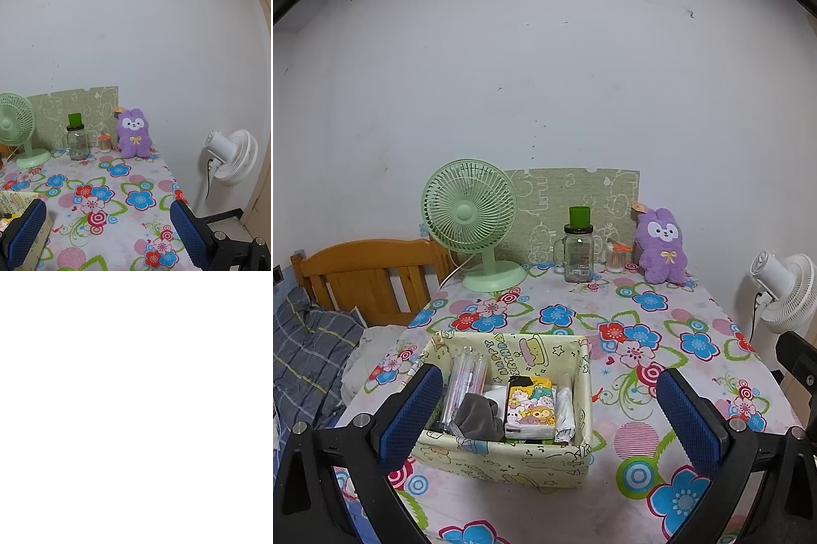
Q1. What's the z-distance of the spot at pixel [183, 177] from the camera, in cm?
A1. 90.1 centimeters.

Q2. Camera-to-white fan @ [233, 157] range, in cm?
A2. 65.6 centimeters.

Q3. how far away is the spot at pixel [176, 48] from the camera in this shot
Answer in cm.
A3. 69.2 centimeters.

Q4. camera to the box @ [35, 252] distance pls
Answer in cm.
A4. 19.6 centimeters.

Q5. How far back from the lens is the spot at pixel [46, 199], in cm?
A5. 38.7 centimeters.

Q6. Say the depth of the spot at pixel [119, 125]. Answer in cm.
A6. 68.5 centimeters.

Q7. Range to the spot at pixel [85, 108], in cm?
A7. 71.7 centimeters.

